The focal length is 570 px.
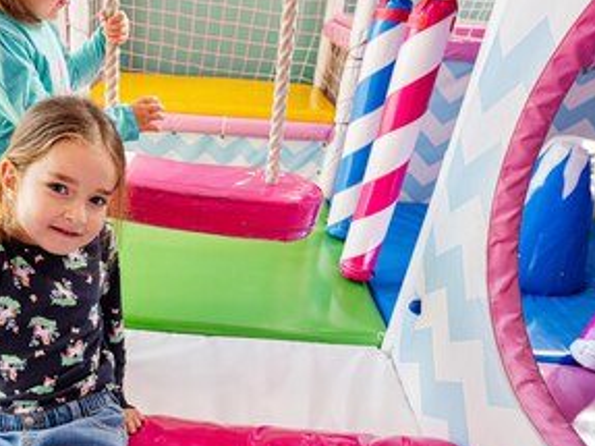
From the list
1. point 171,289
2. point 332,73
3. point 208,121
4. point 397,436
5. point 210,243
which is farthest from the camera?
point 332,73

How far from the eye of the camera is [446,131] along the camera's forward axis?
232cm

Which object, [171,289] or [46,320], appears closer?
[46,320]

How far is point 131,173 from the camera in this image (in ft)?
3.73

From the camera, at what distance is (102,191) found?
716 millimetres

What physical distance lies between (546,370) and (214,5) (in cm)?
210

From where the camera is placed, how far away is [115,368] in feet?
2.83

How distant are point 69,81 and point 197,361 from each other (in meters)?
0.65

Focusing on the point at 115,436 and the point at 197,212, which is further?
the point at 197,212

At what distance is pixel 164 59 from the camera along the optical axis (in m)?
2.82

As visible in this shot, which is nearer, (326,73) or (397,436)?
(397,436)

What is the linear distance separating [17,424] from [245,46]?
7.90 feet

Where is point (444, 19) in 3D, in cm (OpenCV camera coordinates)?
(31, -45, 145)

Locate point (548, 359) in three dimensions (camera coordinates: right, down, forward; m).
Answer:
(0.55, 0.32, 1.42)

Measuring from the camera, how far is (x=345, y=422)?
1.12 metres

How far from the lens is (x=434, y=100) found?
2258 millimetres

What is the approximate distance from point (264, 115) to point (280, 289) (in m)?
0.97

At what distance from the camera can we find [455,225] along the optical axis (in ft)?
3.73

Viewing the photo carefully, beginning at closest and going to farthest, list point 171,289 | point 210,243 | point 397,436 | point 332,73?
point 397,436 < point 171,289 < point 210,243 < point 332,73

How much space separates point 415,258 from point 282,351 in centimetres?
35

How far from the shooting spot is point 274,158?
114cm

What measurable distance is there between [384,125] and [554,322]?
658 millimetres

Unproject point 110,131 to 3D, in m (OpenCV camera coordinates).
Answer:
(-0.26, -0.13, 0.76)
